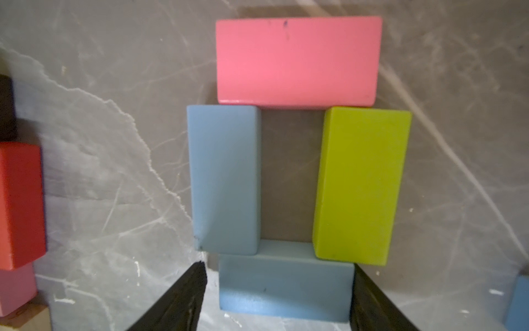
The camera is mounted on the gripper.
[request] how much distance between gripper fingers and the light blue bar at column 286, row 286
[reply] 1.2 centimeters
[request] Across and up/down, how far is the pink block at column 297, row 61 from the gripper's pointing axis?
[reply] right: 1.0 centimeters, up: 8.9 centimeters
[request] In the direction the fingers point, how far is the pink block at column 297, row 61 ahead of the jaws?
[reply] 1.5 centimeters
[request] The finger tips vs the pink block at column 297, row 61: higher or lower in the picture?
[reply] lower
